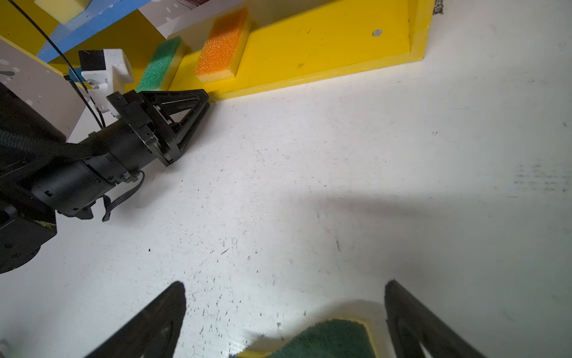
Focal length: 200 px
From where this photo was taken, how far away is the spot at (184, 72)?
a) 0.096 m
b) 0.189 m
c) 0.049 m
d) 0.371 m
d) 0.371 m
Is the separation between the spot at (128, 179) and the camera under 0.37 m?
a) No
b) Yes
b) Yes
Range to the spot at (334, 190)?
a) 0.316 m
b) 0.519 m
c) 0.192 m
c) 0.192 m
